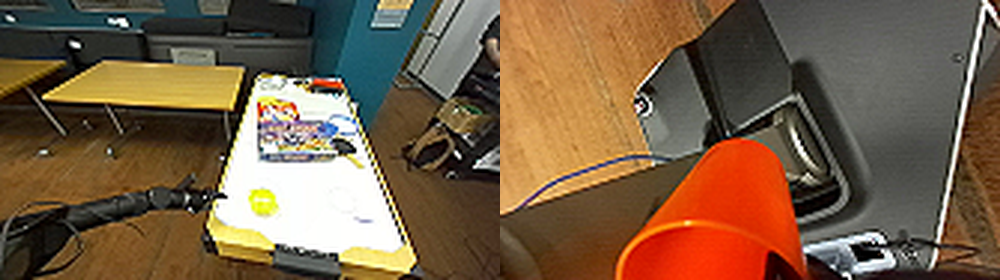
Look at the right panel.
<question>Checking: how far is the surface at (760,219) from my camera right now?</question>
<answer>About 9.9 centimeters.</answer>
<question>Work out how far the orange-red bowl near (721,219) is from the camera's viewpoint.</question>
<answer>The camera is 9.4 centimeters from the orange-red bowl near (721,219).</answer>
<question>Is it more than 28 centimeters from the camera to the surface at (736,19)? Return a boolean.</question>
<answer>true</answer>
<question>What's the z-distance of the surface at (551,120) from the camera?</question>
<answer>About 146.8 centimeters.</answer>
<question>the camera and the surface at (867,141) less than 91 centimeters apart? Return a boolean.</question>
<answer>true</answer>
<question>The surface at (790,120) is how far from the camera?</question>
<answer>Around 35.3 centimeters.</answer>
